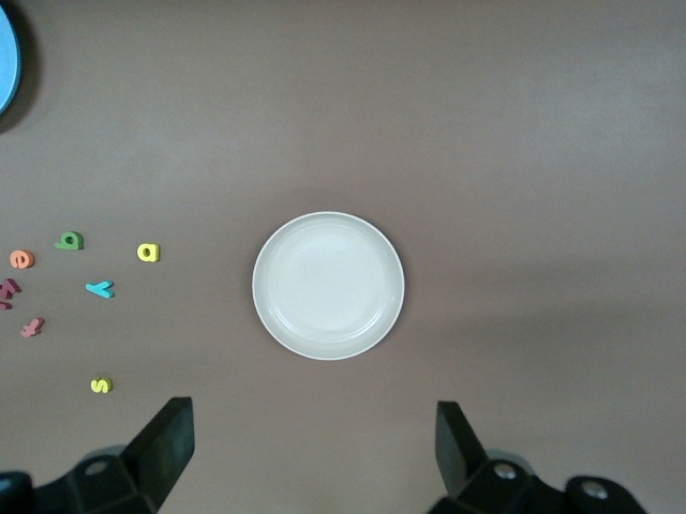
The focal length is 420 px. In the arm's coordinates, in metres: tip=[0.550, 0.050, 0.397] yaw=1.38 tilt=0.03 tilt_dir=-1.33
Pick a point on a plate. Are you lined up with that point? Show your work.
Plate: pixel (327, 275)
Going straight down, the gripper lands at: (343, 264)
Gap right in the picture ≈ -0.023 m
Gap up in the picture ≈ -0.015 m
Picture right, in the arm's axes = (cos(yaw), sin(yaw)) = (cos(1.38), sin(1.38)) = (0.190, 0.982)
Picture up, in the arm's axes = (-sin(yaw), cos(yaw)) = (-0.982, 0.190)
Move = gap right × picture right + gap up × picture up = -0.023 × (0.190, 0.982) + (-0.015) × (-0.982, 0.190) = (0.010, -0.025) m
Goal = tip + move = (0.550, 0.050) + (0.010, -0.025) = (0.560, 0.025) m
Length of the move = √(0.010² + (-0.025)²) = 0.027 m
Lined up (within 0.02 m)? 0.027 ≥ 0.02, so no
